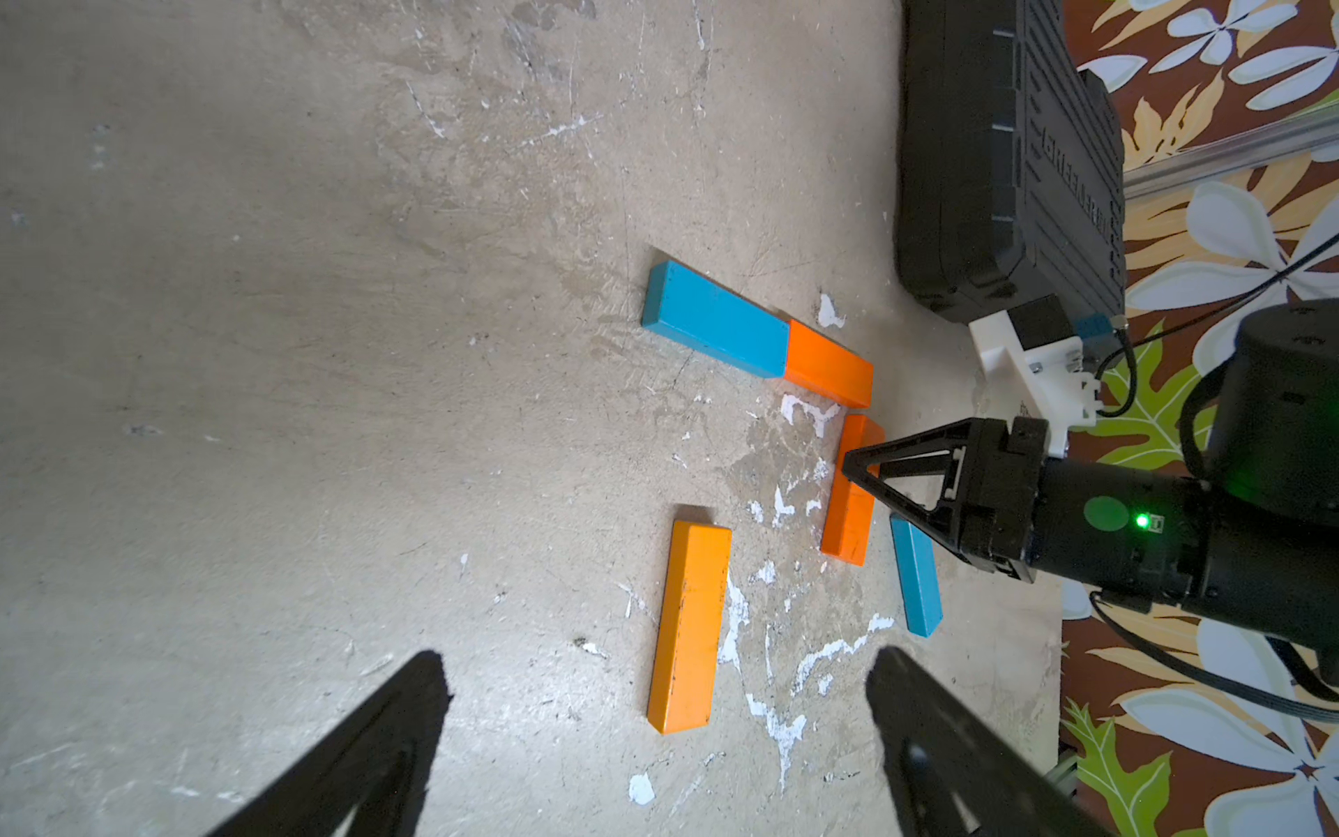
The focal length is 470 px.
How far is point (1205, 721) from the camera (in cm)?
55.3
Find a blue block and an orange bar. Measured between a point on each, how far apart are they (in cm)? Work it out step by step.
Blue block: pixel (694, 312), depth ≈ 22.6 cm
Orange bar: pixel (853, 501), depth ≈ 30.3 cm
Gap across the image ≈ 14.6 cm
Depth gap = 30.3 - 22.6 = 7.7 cm
Straight-line distance = sqrt(gap across the image^2 + depth gap^2) = sqrt(14.6^2 + 7.7^2) = 16.5 cm
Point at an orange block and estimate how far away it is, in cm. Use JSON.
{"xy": [699, 545], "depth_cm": 22.5}
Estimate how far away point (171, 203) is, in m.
0.13
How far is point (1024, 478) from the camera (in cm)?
22.2
